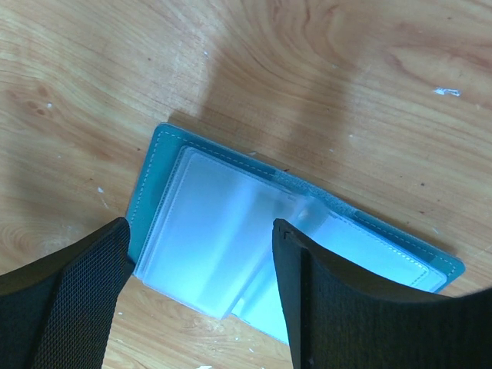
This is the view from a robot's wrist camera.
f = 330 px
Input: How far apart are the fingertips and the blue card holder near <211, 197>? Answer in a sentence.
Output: The distance from the fingertips to the blue card holder near <211, 197> is 2.0 centimetres.
